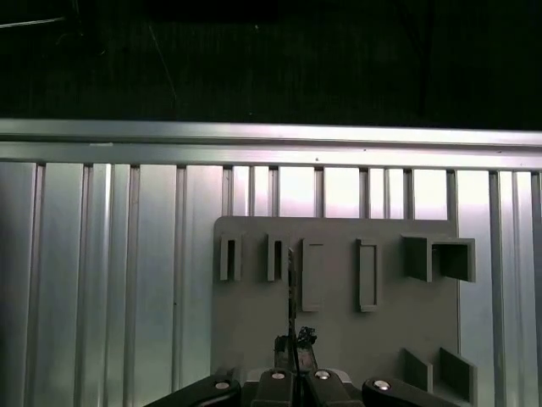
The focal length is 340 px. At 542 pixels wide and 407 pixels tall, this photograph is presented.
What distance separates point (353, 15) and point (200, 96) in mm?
573

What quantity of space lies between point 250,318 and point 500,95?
1221 millimetres

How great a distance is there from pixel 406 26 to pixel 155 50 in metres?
0.80

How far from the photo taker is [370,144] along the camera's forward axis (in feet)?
0.97

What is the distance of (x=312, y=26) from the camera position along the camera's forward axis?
1.09m

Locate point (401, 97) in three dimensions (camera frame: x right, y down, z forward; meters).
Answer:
(0.424, -0.354, 1.082)

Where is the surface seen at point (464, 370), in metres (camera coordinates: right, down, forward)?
(0.146, 0.123, 0.250)

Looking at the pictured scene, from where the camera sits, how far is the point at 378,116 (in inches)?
42.26

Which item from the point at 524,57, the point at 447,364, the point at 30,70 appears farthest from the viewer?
the point at 524,57

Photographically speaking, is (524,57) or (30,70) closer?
(30,70)

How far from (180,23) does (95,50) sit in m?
0.28

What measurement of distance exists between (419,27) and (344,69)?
0.26 m

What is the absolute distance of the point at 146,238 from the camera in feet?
0.92

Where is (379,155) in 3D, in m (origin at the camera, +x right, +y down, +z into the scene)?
(0.096, -0.045, 0.295)

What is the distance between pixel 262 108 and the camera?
3.481ft

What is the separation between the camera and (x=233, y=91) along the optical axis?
3.480 ft

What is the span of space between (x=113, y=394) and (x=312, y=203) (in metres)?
0.23

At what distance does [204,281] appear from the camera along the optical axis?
11.02 inches

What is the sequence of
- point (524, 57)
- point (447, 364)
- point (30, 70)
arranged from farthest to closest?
point (524, 57) > point (30, 70) > point (447, 364)

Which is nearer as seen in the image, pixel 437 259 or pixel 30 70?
pixel 437 259

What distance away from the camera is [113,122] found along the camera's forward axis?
28.7 cm

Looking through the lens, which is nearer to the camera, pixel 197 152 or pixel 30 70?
pixel 197 152

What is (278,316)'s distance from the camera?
0.908 ft
